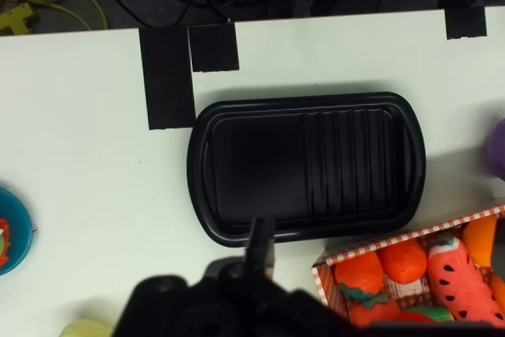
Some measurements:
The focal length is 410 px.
- Next: overall length of the black tray.
- about 26.0cm
- From this photo, how wide is the black tray?
- about 15.6cm
